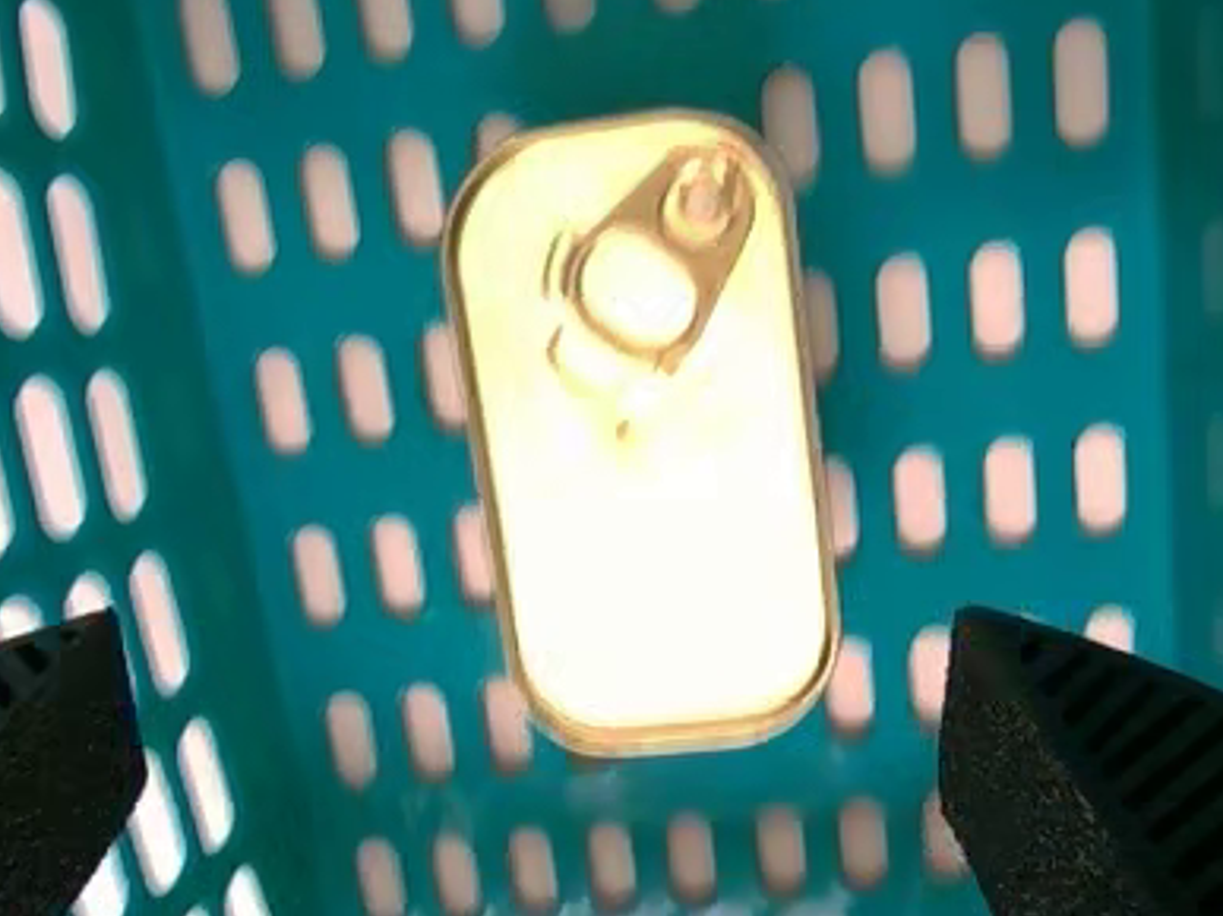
Does the can seen at column 652, row 525 surpass 27 mm in width?
Yes
